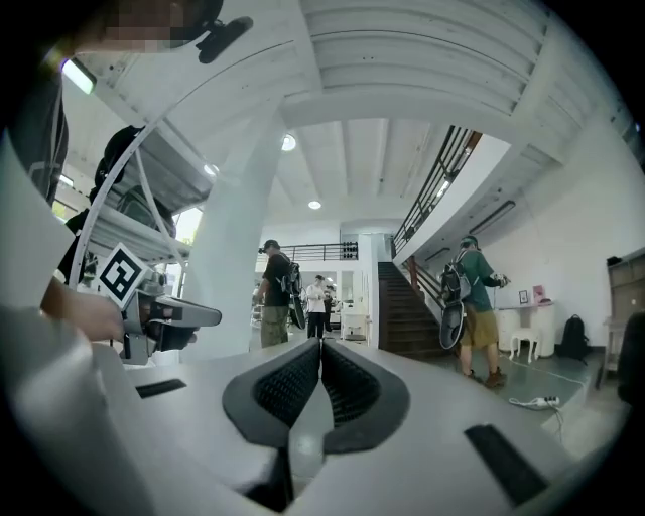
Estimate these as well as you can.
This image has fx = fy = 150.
Q1. I need to know: is the spot at (429, 160) nearer the camera than the spot at (393, 333) is?
[1] No
[2] Yes
A1. 1

Q2. farther from camera: the spot at (294, 282) or the spot at (215, 199)?
[1] the spot at (294, 282)
[2] the spot at (215, 199)
A2. 1

Q3. How far away does the spot at (215, 245) sit from the point where this was shot?
[1] 0.54 meters
[2] 0.28 meters
[3] 0.15 meters
A3. 1

Q4. What's the distance from my viewpoint to the spot at (282, 201)?
[1] 6.88 meters
[2] 3.53 meters
[3] 1.81 meters
A4. 1

